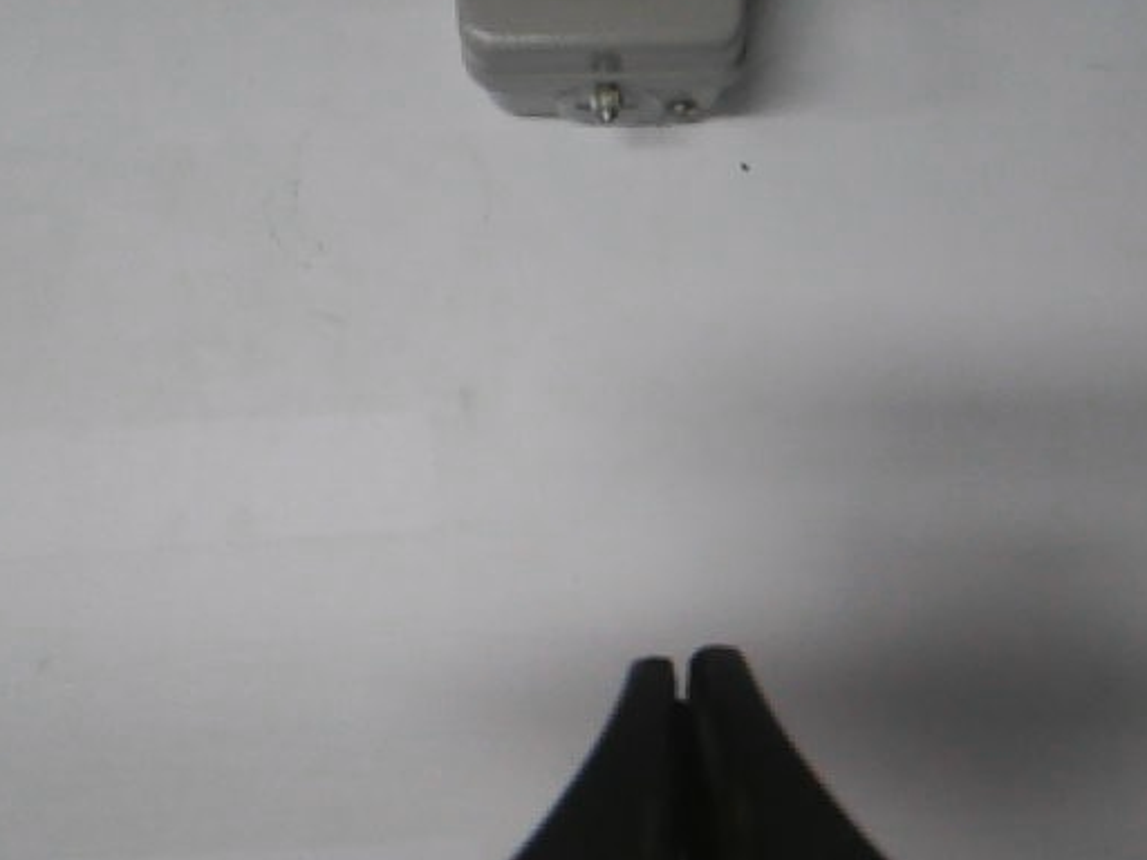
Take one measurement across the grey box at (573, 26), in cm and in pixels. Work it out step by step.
True span ≈ 5.8 cm
Edges: (460, 26), (744, 26)
Span in pixels = 744 - 460 = 284 px
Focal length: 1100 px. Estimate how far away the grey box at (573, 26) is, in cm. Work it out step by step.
Distance from the camera = focal length × true span / span in pixels = 1100 × 5.8 / 284 = 22.5 cm
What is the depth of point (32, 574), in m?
0.264
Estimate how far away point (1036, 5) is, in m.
0.281
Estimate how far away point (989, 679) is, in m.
0.280
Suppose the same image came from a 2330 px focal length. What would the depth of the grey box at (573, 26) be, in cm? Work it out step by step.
Distance from the camera = focal length × true span / span in pixels = 2330 × 5.8 / 284 = 47.6 cm
